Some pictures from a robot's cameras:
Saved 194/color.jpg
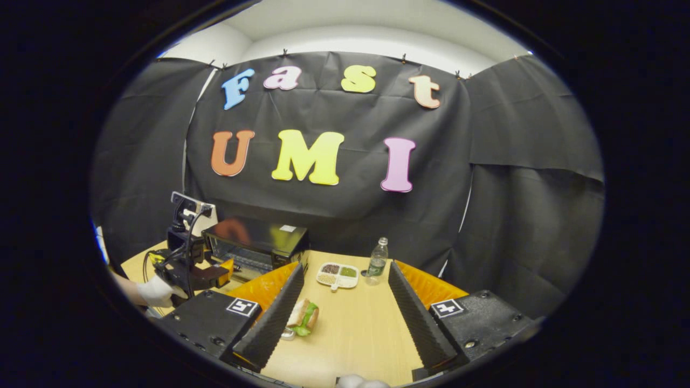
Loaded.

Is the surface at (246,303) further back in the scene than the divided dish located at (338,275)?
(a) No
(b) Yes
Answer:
a
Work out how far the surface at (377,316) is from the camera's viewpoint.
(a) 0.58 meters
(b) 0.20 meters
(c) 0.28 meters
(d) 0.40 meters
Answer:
d
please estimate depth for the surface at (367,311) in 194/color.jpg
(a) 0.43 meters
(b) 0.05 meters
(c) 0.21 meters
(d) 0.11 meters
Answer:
a
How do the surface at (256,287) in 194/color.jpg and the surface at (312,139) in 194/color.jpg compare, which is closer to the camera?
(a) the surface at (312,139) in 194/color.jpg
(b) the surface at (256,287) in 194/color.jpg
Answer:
b
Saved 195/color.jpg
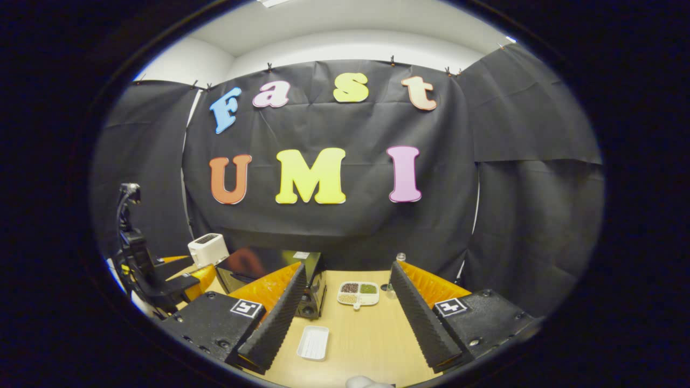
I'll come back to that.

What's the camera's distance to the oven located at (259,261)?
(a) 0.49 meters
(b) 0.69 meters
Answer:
a
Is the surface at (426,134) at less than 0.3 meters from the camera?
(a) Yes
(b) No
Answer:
b
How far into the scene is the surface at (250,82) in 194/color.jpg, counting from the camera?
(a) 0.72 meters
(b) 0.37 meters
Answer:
a
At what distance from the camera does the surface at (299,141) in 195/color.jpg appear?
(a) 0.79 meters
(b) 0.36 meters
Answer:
a
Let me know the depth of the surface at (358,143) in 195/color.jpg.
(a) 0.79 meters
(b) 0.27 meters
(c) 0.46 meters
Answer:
a
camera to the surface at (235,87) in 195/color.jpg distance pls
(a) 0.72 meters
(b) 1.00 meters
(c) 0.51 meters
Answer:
a
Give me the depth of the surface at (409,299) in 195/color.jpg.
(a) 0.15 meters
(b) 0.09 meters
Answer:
b
